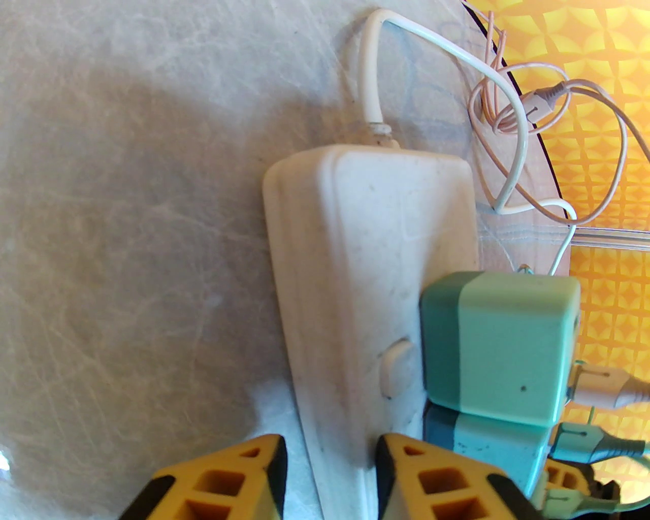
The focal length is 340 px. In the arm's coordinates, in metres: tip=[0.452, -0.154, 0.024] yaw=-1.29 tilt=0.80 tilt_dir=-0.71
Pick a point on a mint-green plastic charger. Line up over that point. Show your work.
Mint-green plastic charger: pixel (499, 334)
Where the gripper would land: (273, 411)
Gap right in the image ≈ 0.030 m
Gap up in the image ≈ 0.030 m
Image right, in the arm's axes = (cos(yaw), sin(yaw)) = (cos(-1.29), sin(-1.29)) = (0.277, -0.961)
Image up, in the arm's axes = (-sin(yaw), cos(yaw)) = (0.961, 0.277)
Move = gap right × image right + gap up × image up = 0.030 × (0.277, -0.961) + 0.030 × (0.961, 0.277) = (0.037, -0.021) m
New position = tip + move = (0.452, -0.154) + (0.037, -0.021) = (0.489, -0.175) m
Length of the move = √(0.037² + (-0.021)²) = 0.043 m
Lined up to begin with (within 0.02 m)? 0.043 ≥ 0.02, so no
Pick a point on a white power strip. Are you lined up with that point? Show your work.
White power strip: pixel (366, 224)
Where the gripper would land: (273, 411)
Gap right in the image ≈ 0.004 m
Gap up in the image ≈ 0.057 m
Image right, in the arm's axes = (cos(yaw), sin(yaw)) = (cos(-1.29), sin(-1.29)) = (0.277, -0.961)
Image up, in the arm's axes = (-sin(yaw), cos(yaw)) = (0.961, 0.277)
Move = gap right × image right + gap up × image up = 0.004 × (0.277, -0.961) + 0.057 × (0.961, 0.277) = (0.056, 0.012) m
New position = tip + move = (0.452, -0.154) + (0.056, 0.012) = (0.508, -0.142) m
Length of the move = √(0.056² + 0.012²) = 0.057 m
Lined up (within 0.02 m)? 0.057 ≥ 0.02, so no
